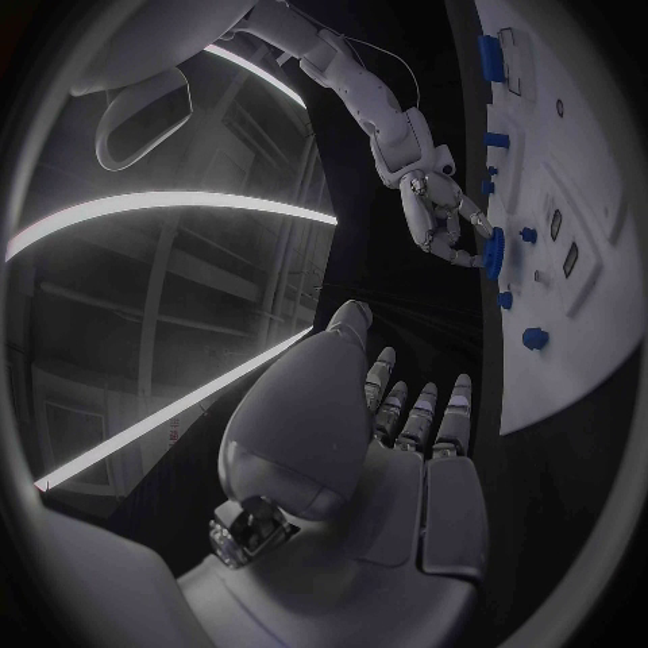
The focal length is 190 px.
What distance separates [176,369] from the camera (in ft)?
5.90

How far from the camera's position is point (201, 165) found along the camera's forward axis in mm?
1575

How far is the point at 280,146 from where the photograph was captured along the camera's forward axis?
7.821ft

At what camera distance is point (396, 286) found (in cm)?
114.7

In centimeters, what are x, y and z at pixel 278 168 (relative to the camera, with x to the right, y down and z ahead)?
(-76.1, -196.1, 243.9)

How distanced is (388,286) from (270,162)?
8.041ft

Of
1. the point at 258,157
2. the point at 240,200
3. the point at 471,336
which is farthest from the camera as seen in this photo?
the point at 258,157

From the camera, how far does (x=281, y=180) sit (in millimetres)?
2523

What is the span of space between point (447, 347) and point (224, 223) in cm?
246.1

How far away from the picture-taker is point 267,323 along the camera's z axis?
231.7 cm

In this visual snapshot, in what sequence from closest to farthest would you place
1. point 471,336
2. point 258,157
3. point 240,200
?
point 471,336 < point 240,200 < point 258,157

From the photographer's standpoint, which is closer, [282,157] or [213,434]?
[213,434]

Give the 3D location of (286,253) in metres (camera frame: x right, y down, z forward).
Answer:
(-0.552, -0.785, 2.410)

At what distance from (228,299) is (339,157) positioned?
1822mm

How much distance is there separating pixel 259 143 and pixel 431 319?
2901 mm

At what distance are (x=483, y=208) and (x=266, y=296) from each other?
2.29 meters

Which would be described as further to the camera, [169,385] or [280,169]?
[280,169]

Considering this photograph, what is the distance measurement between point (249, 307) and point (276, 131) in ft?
7.50

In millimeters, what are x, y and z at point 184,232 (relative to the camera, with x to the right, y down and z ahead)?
(-1607, -831, 1613)

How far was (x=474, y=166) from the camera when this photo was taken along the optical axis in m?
0.37

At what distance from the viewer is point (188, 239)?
1.67m

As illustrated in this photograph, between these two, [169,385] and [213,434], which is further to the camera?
[169,385]

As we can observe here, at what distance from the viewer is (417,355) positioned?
2.831ft
